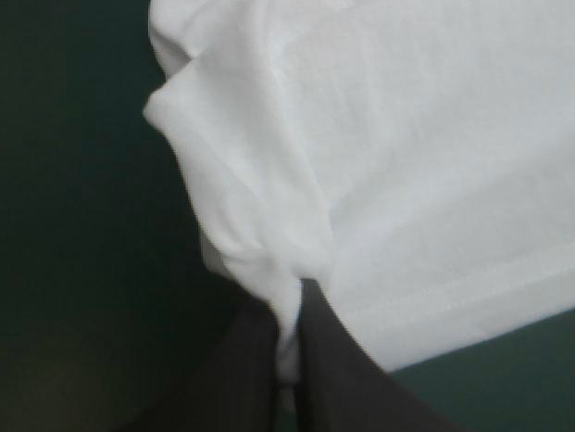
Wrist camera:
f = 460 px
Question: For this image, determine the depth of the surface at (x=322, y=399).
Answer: 6.9 cm.

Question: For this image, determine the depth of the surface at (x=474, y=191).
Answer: 17.6 cm.

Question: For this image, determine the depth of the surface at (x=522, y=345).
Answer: 18.2 cm.

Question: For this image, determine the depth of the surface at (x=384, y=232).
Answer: 16.9 cm.

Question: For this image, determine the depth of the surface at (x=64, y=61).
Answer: 18.5 cm.

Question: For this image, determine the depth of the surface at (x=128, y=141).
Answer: 18.4 cm.

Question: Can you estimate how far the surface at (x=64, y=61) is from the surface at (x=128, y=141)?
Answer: Best guess: 4.3 cm.

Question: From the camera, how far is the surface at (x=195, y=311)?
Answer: Estimated at 18.2 cm.

